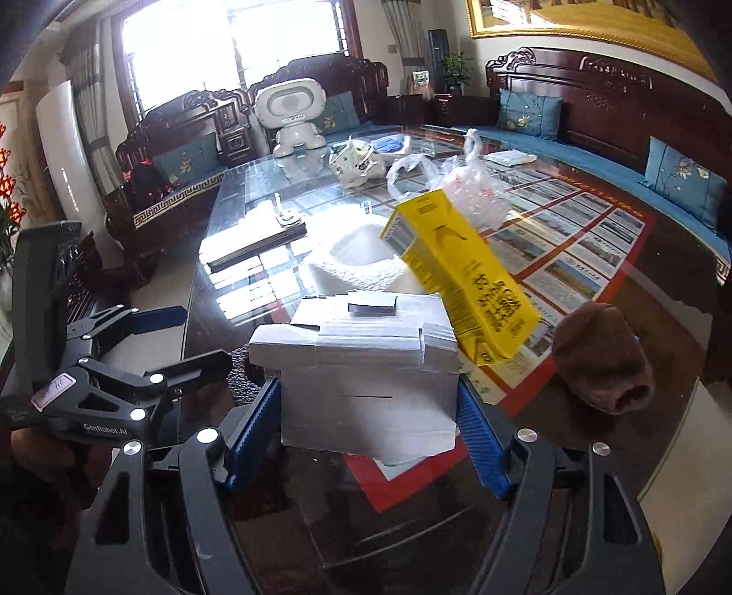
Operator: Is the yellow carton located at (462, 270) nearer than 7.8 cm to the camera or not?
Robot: no
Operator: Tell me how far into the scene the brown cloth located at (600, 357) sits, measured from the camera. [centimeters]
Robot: 14.2 cm or so.
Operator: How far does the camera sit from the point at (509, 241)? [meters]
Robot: About 0.303 m.
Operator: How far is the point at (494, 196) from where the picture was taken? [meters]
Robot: The camera is 0.299 m from the point at (494, 196).
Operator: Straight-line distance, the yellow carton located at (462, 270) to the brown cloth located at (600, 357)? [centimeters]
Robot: Best guess: 12.1 cm.
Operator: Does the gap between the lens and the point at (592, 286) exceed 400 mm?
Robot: no
